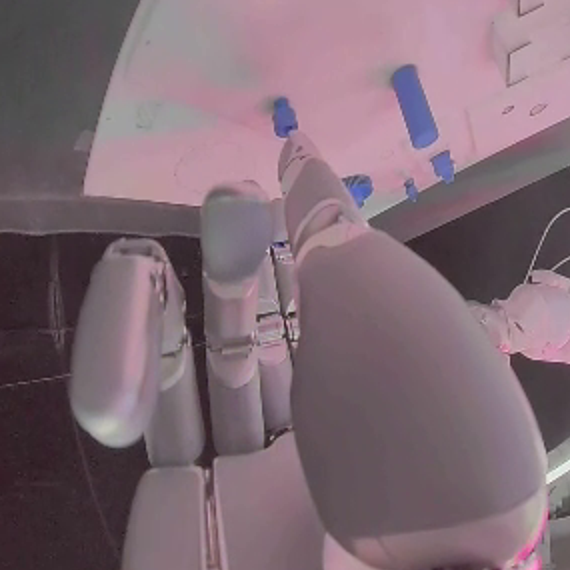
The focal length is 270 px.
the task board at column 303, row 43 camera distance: 4.2 in.
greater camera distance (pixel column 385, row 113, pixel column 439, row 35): Pixel column 385, row 113.
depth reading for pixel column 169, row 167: 7.6 in.
